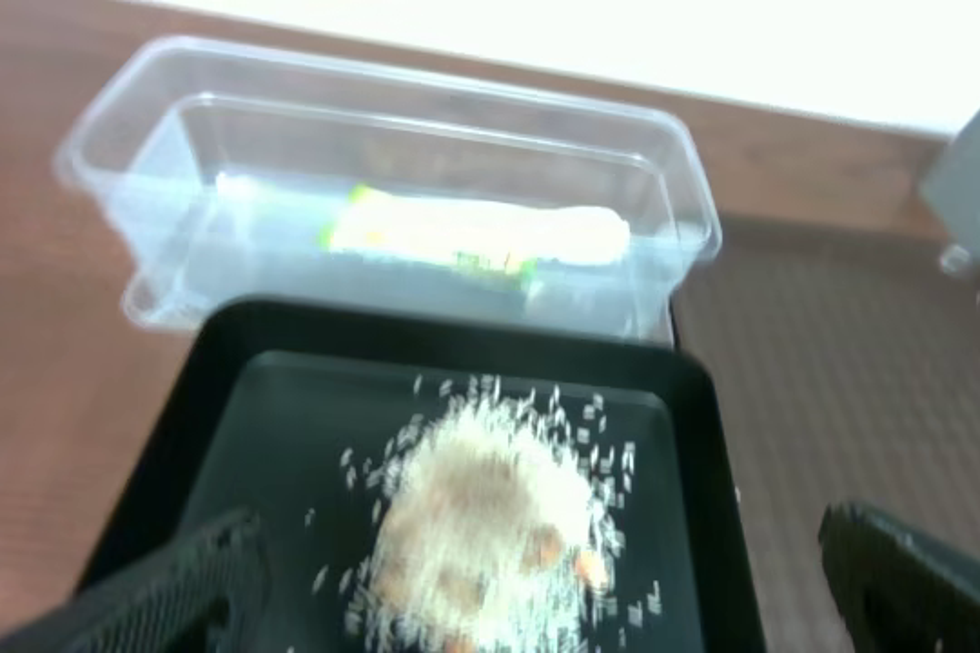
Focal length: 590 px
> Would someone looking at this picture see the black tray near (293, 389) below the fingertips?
no
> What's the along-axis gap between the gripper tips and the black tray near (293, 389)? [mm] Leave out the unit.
201
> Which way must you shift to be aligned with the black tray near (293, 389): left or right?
left
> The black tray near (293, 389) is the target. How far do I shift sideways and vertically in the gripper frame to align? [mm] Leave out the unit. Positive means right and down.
-135, 98
